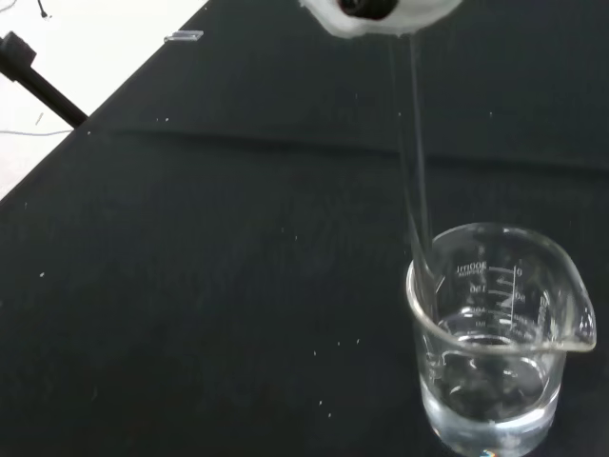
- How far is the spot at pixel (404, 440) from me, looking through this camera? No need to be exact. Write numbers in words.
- thirty centimetres
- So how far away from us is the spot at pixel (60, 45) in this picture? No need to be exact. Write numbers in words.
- two hundred sixty centimetres
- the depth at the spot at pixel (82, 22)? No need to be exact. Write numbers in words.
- two hundred seventy-four centimetres
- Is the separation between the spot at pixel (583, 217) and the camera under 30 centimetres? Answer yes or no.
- no
